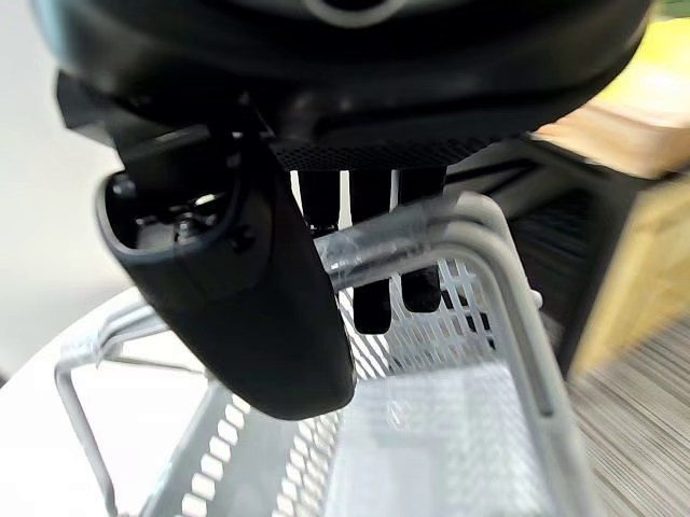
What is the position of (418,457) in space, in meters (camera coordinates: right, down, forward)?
(0.076, 0.191, 0.330)

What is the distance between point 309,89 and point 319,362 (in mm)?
55

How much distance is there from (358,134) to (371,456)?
1.176 ft

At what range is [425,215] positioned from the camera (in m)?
0.096

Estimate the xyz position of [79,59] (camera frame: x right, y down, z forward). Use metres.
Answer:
(-0.039, -0.031, 0.047)

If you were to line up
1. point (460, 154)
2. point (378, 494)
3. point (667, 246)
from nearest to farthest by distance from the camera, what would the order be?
point (460, 154) < point (378, 494) < point (667, 246)

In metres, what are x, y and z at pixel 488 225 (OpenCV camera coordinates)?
(0.041, -0.012, 0.092)

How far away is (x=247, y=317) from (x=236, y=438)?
253 millimetres

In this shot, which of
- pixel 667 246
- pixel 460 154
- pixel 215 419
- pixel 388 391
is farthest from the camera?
pixel 667 246

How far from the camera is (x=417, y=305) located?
137 millimetres

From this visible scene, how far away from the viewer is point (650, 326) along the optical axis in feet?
2.370

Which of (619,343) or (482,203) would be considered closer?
(482,203)

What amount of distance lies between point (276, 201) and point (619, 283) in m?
0.706

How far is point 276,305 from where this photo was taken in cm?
6.2

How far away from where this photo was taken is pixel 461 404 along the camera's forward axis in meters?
0.350

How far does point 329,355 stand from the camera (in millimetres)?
75

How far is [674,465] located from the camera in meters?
0.612

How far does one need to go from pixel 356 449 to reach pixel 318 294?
0.335 m

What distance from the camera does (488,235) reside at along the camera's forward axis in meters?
0.091

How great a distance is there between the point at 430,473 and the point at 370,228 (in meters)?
0.311

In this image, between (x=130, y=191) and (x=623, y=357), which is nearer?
(x=130, y=191)

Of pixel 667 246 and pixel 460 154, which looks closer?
pixel 460 154

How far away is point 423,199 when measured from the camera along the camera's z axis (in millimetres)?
102
